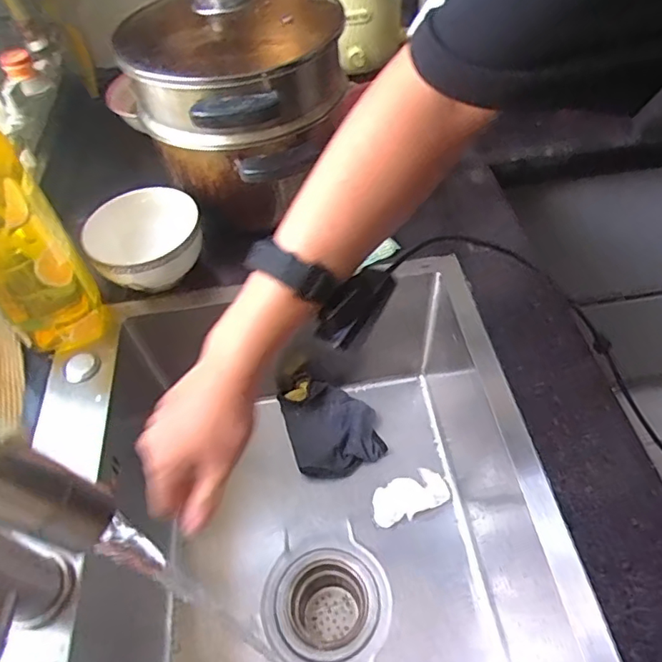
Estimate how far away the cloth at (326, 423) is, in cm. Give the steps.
Endpoints: (310, 378), (344, 477)
Physical size: about 13.4 cm
Size in the image = sqrt((344 - 310)^2 + (477 - 378)^2) = 105 px
Focal length: about 530 px
Depth = focal length * physical size / size in the image = 530 * 13.4 / 105 = 67.6 cm
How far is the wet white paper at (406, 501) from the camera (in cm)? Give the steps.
Endpoints: (372, 516), (446, 481)
Physical size: about 9.5 cm
Size in the image = sqrt((446 - 372)^2 + (516 - 481)^2) = 82 px
Depth = focal length * physical size / size in the image = 530 * 9.5 / 82 = 61.4 cm
